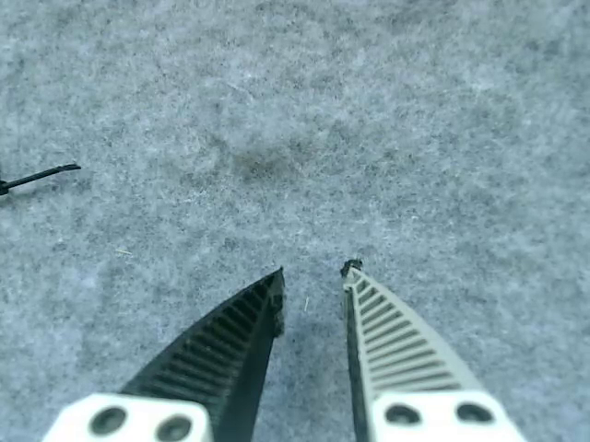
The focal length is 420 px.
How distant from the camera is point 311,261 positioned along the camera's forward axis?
0.444 feet

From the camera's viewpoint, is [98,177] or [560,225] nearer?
[560,225]

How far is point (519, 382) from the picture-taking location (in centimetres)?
12.1

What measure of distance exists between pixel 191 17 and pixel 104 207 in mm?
74

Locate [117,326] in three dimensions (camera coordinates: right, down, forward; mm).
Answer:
(-62, 37, 147)

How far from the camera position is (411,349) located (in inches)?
3.48

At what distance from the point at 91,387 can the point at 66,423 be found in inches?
3.42

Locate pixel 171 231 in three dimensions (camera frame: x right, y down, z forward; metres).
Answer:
(-0.043, 0.004, 0.145)

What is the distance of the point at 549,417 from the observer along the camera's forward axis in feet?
0.390

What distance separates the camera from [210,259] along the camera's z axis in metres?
0.142

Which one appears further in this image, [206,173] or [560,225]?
[206,173]

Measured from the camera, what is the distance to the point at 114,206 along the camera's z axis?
15.0 centimetres

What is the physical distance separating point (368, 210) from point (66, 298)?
11.3cm

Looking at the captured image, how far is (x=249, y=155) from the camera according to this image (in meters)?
0.140

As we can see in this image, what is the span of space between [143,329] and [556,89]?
0.153 metres

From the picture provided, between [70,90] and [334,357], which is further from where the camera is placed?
[70,90]

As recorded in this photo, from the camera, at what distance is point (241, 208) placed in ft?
0.461

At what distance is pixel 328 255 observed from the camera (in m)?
0.134

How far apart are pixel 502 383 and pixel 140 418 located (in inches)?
3.99

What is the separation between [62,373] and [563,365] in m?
0.165

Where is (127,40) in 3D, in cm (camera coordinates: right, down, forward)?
(-6.0, -6.5, 15.1)
